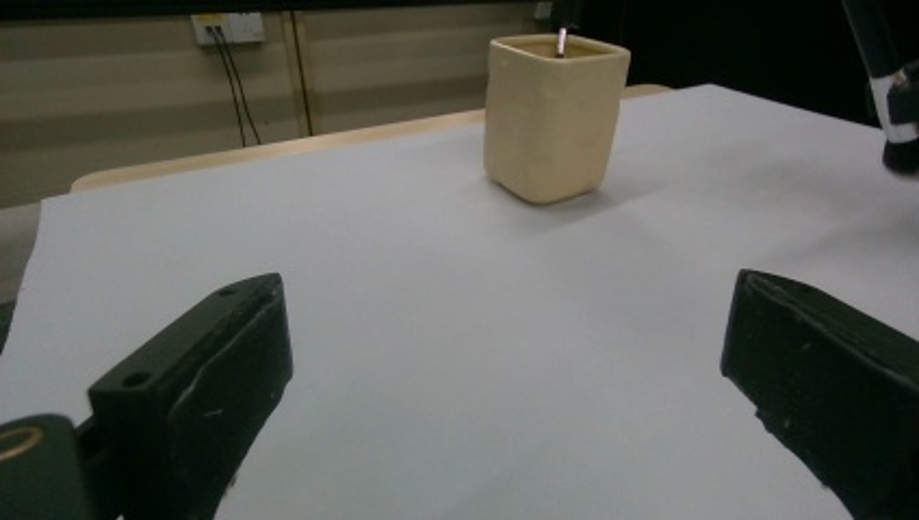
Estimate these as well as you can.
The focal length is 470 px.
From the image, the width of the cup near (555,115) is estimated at 95 mm.
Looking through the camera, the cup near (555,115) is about 318 mm away.
